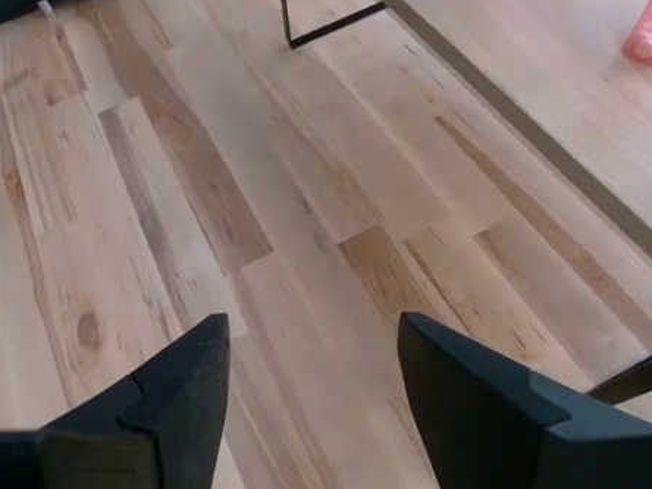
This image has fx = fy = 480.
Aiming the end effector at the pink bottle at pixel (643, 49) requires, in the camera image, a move up.
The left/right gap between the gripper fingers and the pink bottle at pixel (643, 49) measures 16.3 cm to the right.
